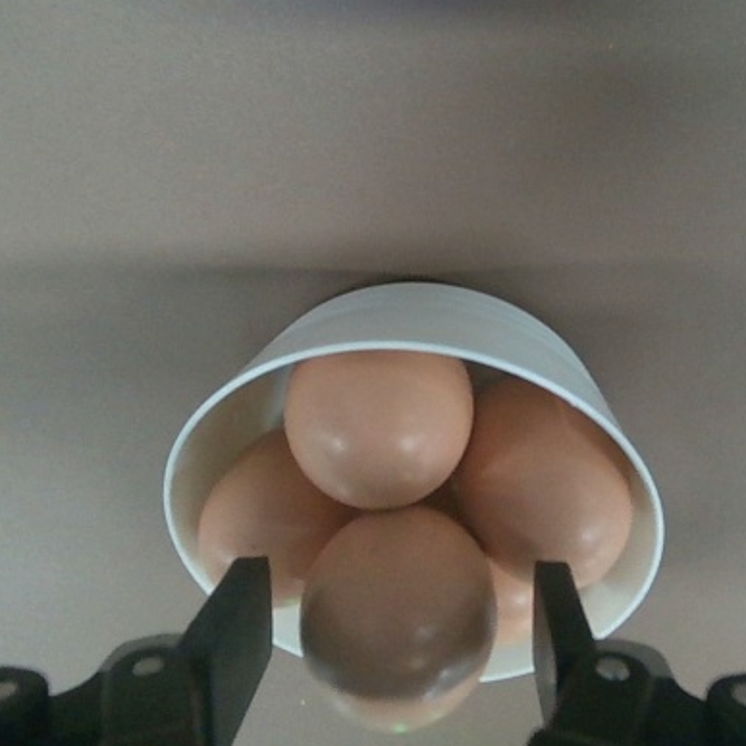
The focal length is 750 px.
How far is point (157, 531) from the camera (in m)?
0.25
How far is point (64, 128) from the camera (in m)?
0.17
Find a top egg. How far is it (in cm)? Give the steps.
Location: (398, 606)
Edge pixels: (326, 544), (475, 684)
Span in pixels = sqrt((475 - 326)^2 + (684 - 544)^2) = 204 px
Actual span: about 4.2 cm
Depth = focal length * actual span / span in pixels = 750 * 4.2 / 204 = 15.4 cm
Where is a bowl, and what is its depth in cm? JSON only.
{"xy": [415, 299], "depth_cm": 17.1}
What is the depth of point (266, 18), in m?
0.16
